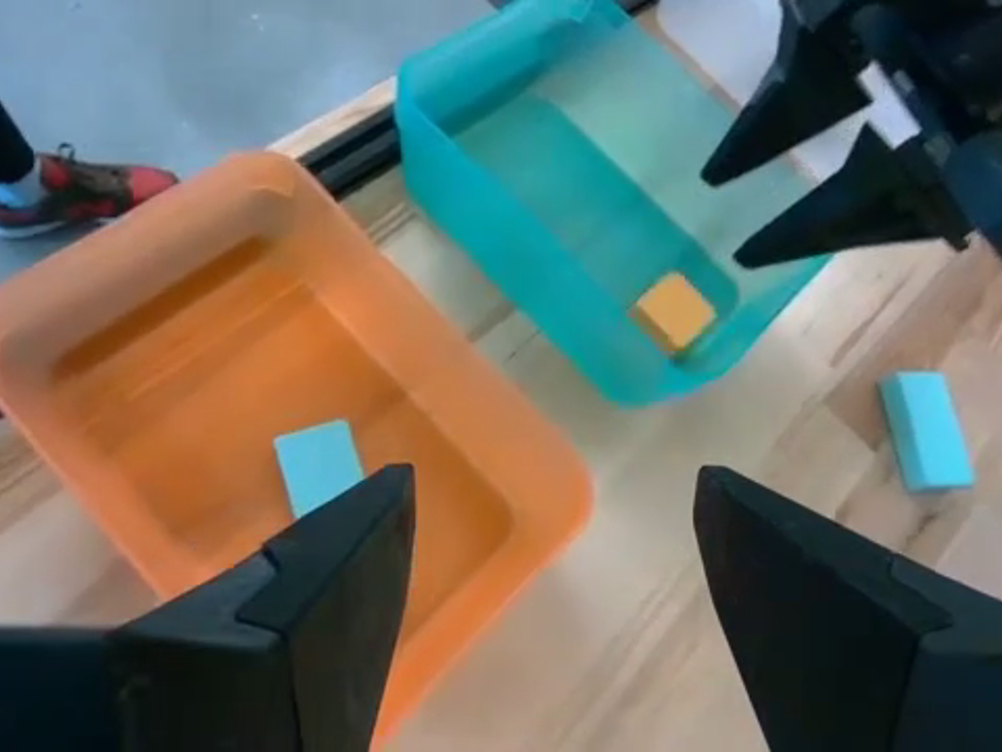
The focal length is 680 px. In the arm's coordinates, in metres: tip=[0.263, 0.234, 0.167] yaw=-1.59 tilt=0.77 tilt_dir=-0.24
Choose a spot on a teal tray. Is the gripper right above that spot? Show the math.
Teal tray: at (564, 126)
Going straight down, the gripper lands at: (437, 601)
Error right in the picture ≈ 0.059 m
Error up in the picture ≈ 0.252 m
Picture right, in the arm's axes = (cos(yaw), sin(yaw)) = (cos(-1.59), sin(-1.59)) = (-0.019, -1.000)
Picture up, in the arm's axes = (-sin(yaw), cos(yaw)) = (1.000, -0.019)
Move = error right × picture right + error up × picture up = 0.059 × (-0.019, -1.000) + 0.252 × (1.000, -0.019) = (0.251, -0.064) m
Target = tip + move = (0.263, 0.234) + (0.251, -0.064) = (0.514, 0.170) m
Length of the move = √(0.251² + (-0.064)²) = 0.259 m
Lined up (within 0.02 m)? 0.259 ≥ 0.02, so no
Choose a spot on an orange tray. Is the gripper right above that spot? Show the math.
Orange tray: at (220, 326)
Going straight down, the gripper lands at: (437, 601)
Error right in the picture ≈ -0.099 m
Error up in the picture ≈ 0.110 m
Picture right, in the arm's axes = (cos(yaw), sin(yaw)) = (cos(-1.59), sin(-1.59)) = (-0.019, -1.000)
Picture up, in the arm's axes = (-sin(yaw), cos(yaw)) = (1.000, -0.019)
Move = error right × picture right + error up × picture up = -0.099 × (-0.019, -1.000) + 0.110 × (1.000, -0.019) = (0.112, 0.097) m
Target = tip + move = (0.263, 0.234) + (0.112, 0.097) = (0.375, 0.331) m
Length of the move = √(0.112² + 0.097²) = 0.148 m
Lined up (within 0.02 m)? 0.148 ≥ 0.02, so no
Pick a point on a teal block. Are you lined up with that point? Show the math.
Teal block: at (934, 466)
Going straight down, the gripper lands at: (437, 601)
Error right in the picture ≈ 0.245 m
Error up in the picture ≈ 0.068 m
Picture right, in the arm's axes = (cos(yaw), sin(yaw)) = (cos(-1.59), sin(-1.59)) = (-0.019, -1.000)
Picture up, in the arm's axes = (-sin(yaw), cos(yaw)) = (1.000, -0.019)
Move = error right × picture right + error up × picture up = 0.245 × (-0.019, -1.000) + 0.068 × (1.000, -0.019) = (0.063, -0.246) m
Target = tip + move = (0.263, 0.234) + (0.063, -0.246) = (0.326, -0.012) m
Length of the move = √(0.063² + (-0.246)²) = 0.254 m
Lined up (within 0.02 m)? 0.254 ≥ 0.02, so no
